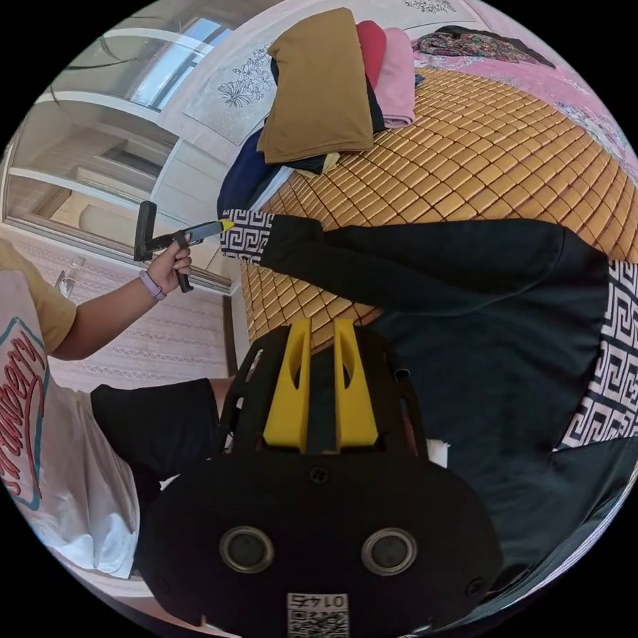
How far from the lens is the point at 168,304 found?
1.262 m

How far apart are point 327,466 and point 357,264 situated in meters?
0.219

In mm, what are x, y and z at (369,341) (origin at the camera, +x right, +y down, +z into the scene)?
(25, 11, 95)

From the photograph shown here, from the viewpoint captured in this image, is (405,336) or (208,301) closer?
(405,336)

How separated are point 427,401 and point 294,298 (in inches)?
9.47

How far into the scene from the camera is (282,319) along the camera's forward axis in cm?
33.0

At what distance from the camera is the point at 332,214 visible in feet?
0.987

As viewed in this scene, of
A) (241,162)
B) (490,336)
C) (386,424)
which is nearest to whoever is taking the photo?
(386,424)

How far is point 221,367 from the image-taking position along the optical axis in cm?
132.5

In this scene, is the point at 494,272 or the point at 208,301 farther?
the point at 208,301

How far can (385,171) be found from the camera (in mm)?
253

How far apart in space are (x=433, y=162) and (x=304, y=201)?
9.82 inches

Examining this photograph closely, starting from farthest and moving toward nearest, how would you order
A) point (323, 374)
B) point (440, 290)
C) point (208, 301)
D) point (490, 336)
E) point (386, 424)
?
point (208, 301) > point (323, 374) > point (440, 290) > point (490, 336) > point (386, 424)

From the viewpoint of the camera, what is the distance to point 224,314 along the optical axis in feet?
5.191

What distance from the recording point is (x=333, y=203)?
304 mm

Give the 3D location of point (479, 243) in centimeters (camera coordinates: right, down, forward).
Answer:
(17.1, -8.1, 16.3)

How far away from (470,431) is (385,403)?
0.501ft

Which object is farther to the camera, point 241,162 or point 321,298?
point 241,162

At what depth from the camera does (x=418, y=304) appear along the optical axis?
18.6cm

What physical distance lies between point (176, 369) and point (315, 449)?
1.278 meters

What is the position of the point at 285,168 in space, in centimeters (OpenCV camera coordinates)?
(-8.2, -36.8, 40.1)

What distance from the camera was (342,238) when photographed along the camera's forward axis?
27.1cm

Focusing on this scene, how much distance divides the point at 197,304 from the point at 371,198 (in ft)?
5.227
